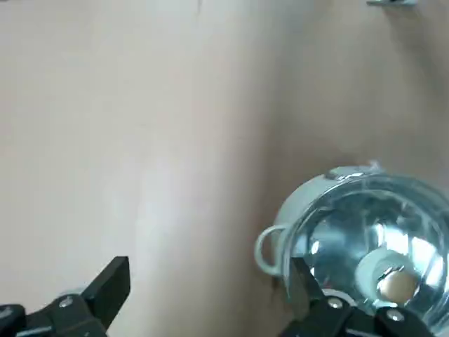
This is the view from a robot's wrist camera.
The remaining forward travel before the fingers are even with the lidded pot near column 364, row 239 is 23.7 centimeters.
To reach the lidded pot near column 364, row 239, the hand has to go right.
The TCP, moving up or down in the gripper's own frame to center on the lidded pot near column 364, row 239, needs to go 7.7 centimeters down.
